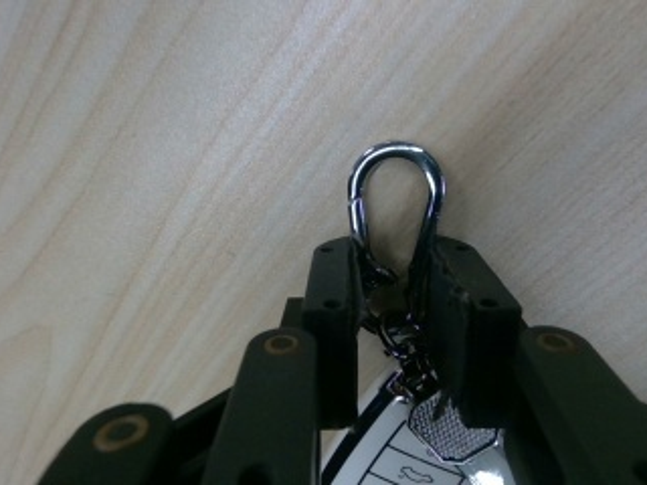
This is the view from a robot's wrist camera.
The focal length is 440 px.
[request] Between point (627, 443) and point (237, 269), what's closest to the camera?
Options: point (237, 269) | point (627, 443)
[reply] point (627, 443)
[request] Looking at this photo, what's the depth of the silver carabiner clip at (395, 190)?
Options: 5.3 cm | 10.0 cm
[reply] 10.0 cm
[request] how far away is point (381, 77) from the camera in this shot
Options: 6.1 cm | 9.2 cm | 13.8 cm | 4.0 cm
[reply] 9.2 cm
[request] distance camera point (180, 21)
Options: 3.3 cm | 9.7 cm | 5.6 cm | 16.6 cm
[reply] 9.7 cm
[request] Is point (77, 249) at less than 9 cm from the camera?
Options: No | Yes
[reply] No
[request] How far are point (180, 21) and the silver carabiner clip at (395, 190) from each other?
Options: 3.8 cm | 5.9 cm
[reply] 5.9 cm
